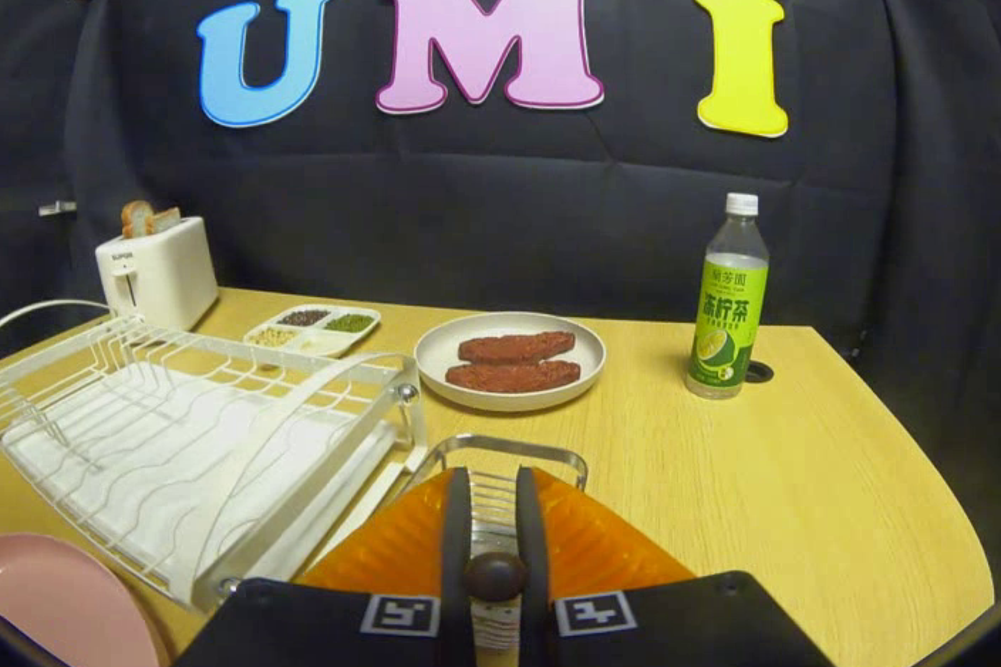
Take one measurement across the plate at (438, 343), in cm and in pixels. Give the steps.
Actual span ≈ 19.4 cm
Edges: (417, 361), (603, 361)
Span in the image = 603 − 417 = 186 px
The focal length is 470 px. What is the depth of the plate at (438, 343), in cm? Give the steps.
Depth = focal length × actual span ÷ span in the image = 470 × 19.4 ÷ 186 = 49.0 cm
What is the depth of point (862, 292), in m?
0.685
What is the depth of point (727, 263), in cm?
37.6
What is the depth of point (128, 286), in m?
0.478
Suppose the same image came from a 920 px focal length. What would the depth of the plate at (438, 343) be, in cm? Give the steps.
Depth = focal length × actual span ÷ span in the image = 920 × 19.4 ÷ 186 = 96.0 cm
